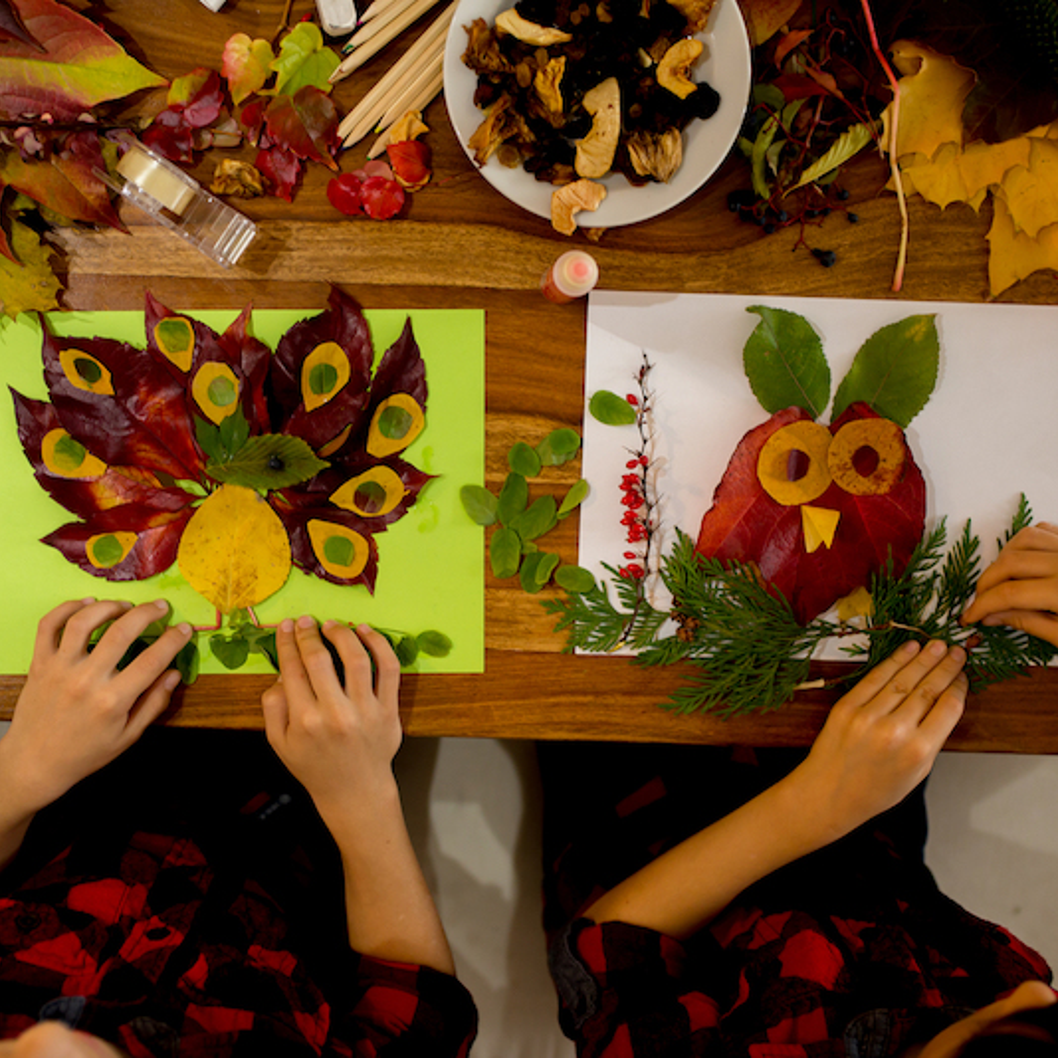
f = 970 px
> How far from the green construction paper near column 407, row 547 is the white paper sheet near column 952, row 438?
A. 33.1 cm B. 72.4 cm
A
> Estimate the physical length of the dried mushroom near column 601, row 129 from the picture.
A. 5.3 cm B. 3.5 cm C. 2.3 cm
A
> distance camera the white paper sheet near column 952, row 438
A. 116.3 cm B. 28.8 cm C. 57.9 cm D. 233.6 cm
C
> From this vantage point, how far off is the dried mushroom near column 601, row 129?
A. 128.2 cm B. 51.7 cm C. 81.4 cm D. 202.0 cm
B
> Say the depth of the green construction paper near column 407, row 547.
A. 82.1 cm B. 116.2 cm C. 58.0 cm
C
